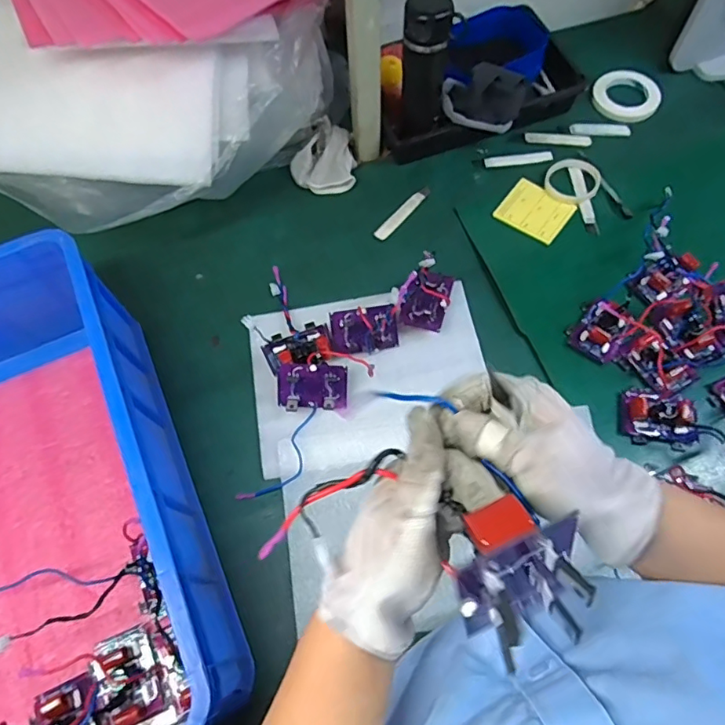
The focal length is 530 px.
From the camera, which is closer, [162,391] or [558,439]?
[558,439]

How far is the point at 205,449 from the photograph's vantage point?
29.56 inches

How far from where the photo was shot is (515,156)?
3.123 feet

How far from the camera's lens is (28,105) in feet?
2.301

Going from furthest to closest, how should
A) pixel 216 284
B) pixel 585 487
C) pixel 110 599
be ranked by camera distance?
pixel 216 284 > pixel 110 599 > pixel 585 487

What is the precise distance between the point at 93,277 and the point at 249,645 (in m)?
0.514

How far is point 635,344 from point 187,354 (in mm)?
675

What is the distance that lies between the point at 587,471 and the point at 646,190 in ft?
2.670

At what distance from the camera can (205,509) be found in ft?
2.320

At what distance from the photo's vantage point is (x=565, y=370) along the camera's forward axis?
0.763 m

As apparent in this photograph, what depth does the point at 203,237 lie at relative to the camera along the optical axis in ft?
2.971

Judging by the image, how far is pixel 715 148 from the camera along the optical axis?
0.904 metres

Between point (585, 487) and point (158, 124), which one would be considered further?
point (158, 124)

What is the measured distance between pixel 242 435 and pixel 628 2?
3.874 feet

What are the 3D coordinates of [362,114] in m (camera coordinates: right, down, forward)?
(-0.001, -0.409, 0.869)

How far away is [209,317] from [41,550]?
1.302ft

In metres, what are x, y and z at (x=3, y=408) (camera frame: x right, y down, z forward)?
(-0.529, 0.068, 0.774)

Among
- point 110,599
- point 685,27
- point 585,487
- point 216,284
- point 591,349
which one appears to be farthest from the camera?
point 685,27

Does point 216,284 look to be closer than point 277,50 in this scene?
No

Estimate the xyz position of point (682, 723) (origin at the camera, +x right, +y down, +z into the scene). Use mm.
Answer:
(132, 150, 217)

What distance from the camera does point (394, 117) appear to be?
37.51 inches

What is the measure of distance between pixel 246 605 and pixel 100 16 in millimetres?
749

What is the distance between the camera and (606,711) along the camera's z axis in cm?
23.7
